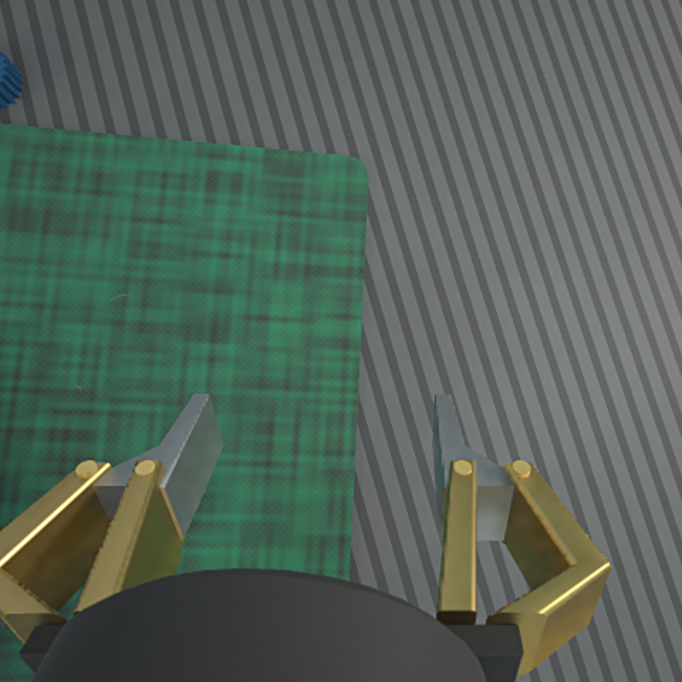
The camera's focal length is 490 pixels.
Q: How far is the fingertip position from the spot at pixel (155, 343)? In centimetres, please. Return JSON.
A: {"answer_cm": 10.2}
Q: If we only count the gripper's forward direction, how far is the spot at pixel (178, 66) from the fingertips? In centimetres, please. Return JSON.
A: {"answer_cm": 14.8}
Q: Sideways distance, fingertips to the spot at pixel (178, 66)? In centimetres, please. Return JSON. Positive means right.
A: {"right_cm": -8.1}
